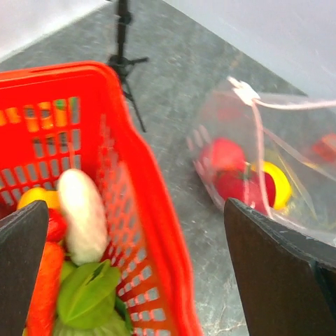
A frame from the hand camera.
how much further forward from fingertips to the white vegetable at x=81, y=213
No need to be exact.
about 11cm
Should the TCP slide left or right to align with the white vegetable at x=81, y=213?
left
